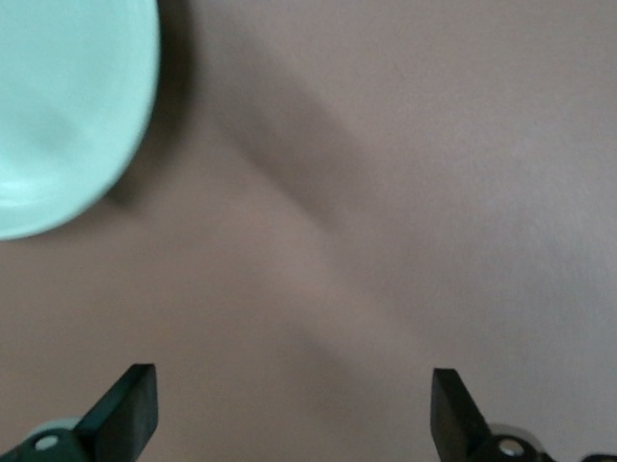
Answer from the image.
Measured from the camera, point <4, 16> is 21.3 cm away.
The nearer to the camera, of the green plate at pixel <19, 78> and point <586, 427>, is the green plate at pixel <19, 78>.
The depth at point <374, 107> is 21.8 cm.
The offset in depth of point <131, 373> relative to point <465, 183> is -8.4 cm.
